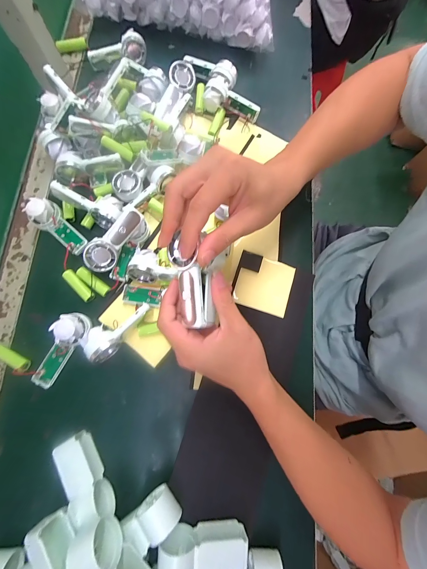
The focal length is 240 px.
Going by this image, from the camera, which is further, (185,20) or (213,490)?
(185,20)

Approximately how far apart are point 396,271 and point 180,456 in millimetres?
356

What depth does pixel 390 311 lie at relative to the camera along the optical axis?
0.31 meters

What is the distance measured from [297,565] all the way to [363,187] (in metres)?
1.41

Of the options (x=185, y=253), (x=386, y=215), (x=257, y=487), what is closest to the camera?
(x=185, y=253)

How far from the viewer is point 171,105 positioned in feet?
1.22

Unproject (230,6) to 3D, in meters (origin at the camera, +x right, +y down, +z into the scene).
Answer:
(0.027, -0.431, 0.379)

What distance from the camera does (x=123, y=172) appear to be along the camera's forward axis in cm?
33.9

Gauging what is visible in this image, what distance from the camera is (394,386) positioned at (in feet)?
0.97

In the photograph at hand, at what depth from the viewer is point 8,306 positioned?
331mm

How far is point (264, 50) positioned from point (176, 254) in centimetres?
43.2

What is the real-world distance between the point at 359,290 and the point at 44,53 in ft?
1.89

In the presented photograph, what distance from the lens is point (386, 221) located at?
1329mm

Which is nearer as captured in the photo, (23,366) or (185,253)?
(185,253)

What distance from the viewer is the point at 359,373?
39.5cm

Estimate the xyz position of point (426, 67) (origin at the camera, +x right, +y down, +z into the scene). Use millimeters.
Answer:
(212, -216, 243)

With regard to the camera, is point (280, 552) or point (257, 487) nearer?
point (280, 552)

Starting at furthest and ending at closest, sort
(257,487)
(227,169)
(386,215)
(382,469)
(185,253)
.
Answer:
1. (386,215)
2. (382,469)
3. (257,487)
4. (185,253)
5. (227,169)

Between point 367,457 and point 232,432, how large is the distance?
19.59 inches

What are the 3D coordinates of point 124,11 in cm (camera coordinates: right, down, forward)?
(-14.5, -44.7, 39.9)

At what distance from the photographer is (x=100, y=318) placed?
329mm

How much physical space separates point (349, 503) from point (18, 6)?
26.22 inches

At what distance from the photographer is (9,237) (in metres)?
0.36
